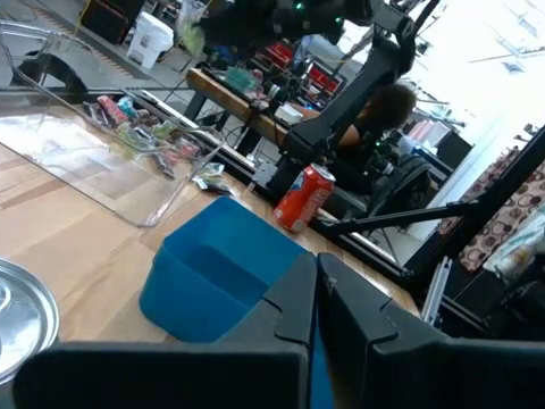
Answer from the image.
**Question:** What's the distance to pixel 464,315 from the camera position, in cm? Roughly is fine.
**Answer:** 78 cm.

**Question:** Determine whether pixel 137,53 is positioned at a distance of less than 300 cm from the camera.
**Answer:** No.

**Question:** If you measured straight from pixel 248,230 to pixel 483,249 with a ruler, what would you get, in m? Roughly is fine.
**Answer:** 3.34 m

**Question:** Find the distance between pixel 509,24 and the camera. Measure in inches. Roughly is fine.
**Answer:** 160 in, roughly.

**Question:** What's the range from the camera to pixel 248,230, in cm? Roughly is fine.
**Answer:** Roughly 47 cm.

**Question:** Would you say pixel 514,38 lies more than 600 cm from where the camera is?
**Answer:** No.

